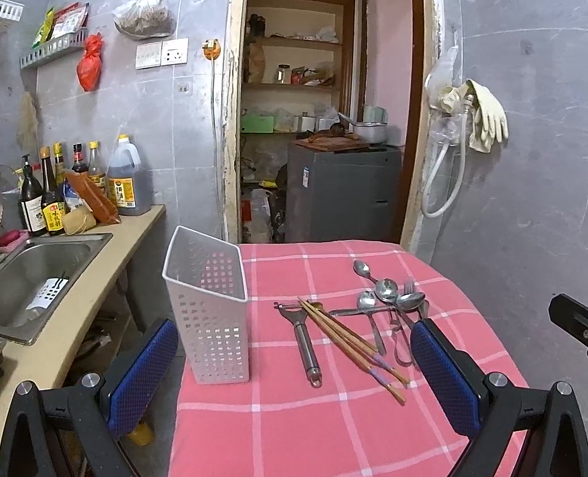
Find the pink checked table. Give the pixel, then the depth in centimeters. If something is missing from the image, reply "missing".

(300, 446), 23 centimetres

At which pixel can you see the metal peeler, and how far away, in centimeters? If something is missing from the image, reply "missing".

(304, 342), 37 centimetres

